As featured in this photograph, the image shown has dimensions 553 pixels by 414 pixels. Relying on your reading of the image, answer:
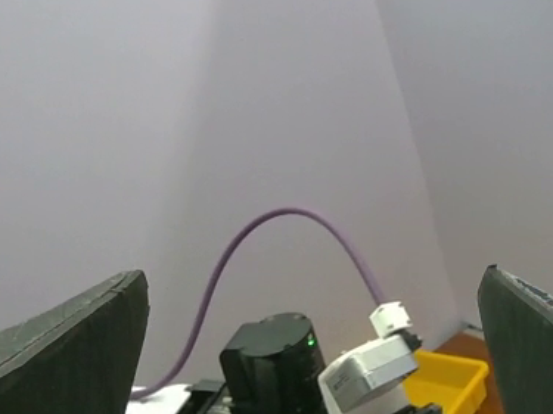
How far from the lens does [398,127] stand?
112.0cm

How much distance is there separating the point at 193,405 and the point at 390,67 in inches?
31.70

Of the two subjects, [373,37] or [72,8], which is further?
[373,37]

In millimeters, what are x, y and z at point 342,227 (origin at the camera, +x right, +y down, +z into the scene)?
(125, 38, 1078)

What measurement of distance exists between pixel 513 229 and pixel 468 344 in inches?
11.32

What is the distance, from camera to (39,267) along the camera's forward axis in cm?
84.3

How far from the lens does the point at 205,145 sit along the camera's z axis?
3.094 ft

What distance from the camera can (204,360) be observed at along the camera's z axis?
0.966 m

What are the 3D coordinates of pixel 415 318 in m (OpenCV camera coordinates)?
(0.288, 0.232, 1.186)

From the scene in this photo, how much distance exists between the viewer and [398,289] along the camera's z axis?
3.791 ft

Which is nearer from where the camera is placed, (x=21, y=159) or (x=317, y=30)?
(x=21, y=159)

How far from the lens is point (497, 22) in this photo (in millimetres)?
866

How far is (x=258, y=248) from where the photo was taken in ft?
3.276

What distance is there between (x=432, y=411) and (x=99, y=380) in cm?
29.7

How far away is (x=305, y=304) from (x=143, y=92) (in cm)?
46.1

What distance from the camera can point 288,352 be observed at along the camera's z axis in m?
0.394

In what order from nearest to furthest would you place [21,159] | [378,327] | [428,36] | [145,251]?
[378,327] → [21,159] → [145,251] → [428,36]

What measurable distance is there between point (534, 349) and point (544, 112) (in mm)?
849

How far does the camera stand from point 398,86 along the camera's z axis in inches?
43.77

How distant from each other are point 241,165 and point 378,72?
0.330 m

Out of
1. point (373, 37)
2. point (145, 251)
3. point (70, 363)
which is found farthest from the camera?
point (373, 37)

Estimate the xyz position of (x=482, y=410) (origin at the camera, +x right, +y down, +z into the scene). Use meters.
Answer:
(0.349, 0.345, 0.954)
